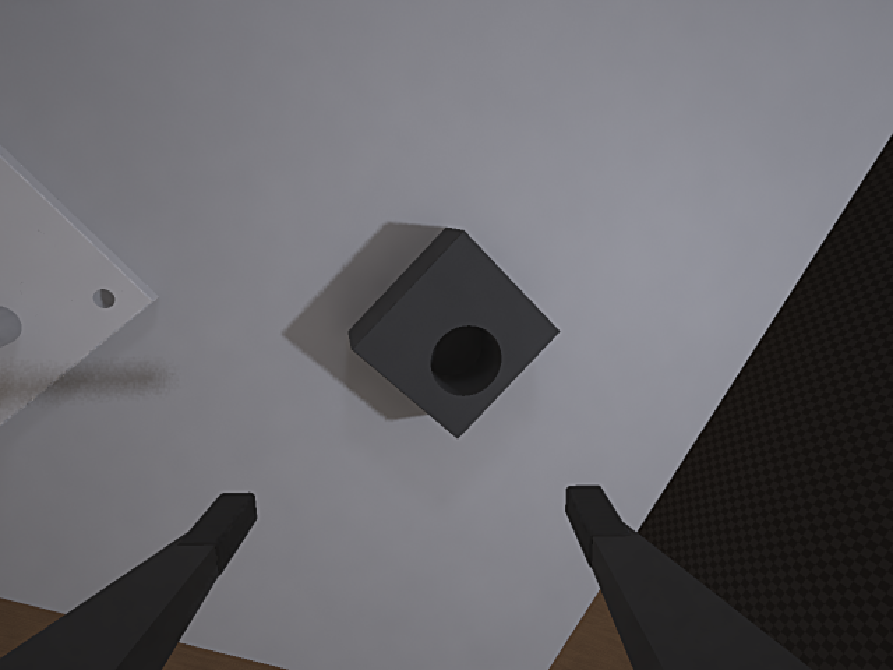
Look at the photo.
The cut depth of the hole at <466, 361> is 3 cm.
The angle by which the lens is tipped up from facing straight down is 19°.
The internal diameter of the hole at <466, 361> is 3 cm.
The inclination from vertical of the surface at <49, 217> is 89°.
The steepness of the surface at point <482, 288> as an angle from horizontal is 0°.
